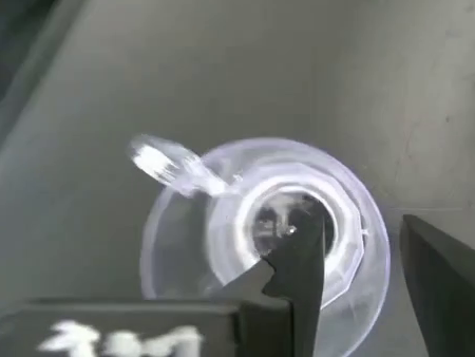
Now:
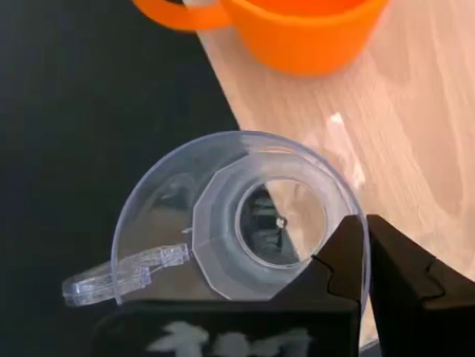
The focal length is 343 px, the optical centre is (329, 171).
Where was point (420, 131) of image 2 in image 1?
out of view
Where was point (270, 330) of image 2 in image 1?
on the gripper
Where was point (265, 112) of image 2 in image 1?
out of view
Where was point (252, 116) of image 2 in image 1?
out of view
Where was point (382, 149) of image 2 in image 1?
out of view
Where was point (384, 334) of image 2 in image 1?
on the gripper
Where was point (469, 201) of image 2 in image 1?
out of view
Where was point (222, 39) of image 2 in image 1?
out of view
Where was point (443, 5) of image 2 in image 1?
out of view
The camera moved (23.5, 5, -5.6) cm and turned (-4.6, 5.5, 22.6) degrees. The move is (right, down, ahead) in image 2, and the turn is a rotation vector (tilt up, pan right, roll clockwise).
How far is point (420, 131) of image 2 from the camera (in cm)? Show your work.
In image 1: out of view, so can't triangulate
Depth by eye ≈ 21.4 cm
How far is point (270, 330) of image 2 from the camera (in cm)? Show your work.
In image 1: it moves with the camera, so can't triangulate
Depth by eye ≈ 3.5 cm
